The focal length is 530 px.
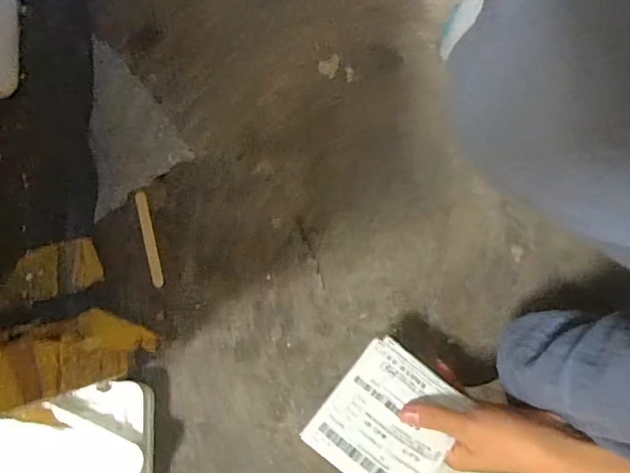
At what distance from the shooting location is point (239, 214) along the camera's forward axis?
24.04 inches

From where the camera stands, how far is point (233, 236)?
0.604 meters

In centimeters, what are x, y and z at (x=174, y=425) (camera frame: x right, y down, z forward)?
(-15.1, 20.4, 55.8)

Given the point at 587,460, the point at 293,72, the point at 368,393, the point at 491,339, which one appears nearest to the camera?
the point at 587,460

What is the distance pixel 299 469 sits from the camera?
0.553 m

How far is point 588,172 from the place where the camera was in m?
0.250

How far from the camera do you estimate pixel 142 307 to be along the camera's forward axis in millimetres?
575

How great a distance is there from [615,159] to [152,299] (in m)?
0.472

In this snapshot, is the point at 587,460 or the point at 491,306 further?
the point at 491,306

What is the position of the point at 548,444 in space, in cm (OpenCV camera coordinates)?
(17.6, 15.7, 40.2)

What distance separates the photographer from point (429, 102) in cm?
63.3

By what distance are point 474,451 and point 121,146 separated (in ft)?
1.567

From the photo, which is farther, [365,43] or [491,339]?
[365,43]

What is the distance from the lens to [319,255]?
60.4 centimetres

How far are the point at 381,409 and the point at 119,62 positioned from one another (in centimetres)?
49.2

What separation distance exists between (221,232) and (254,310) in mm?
99

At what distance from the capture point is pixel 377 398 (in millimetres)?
466

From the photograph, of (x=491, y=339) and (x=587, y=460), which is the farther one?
(x=491, y=339)

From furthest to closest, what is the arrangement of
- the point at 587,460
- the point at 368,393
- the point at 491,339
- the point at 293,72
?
the point at 293,72 → the point at 491,339 → the point at 368,393 → the point at 587,460

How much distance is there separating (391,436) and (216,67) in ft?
1.505

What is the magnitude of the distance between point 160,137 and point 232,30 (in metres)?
0.164

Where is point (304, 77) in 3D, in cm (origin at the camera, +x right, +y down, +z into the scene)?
(-1.3, -19.4, 64.4)

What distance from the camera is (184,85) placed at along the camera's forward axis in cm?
62.6
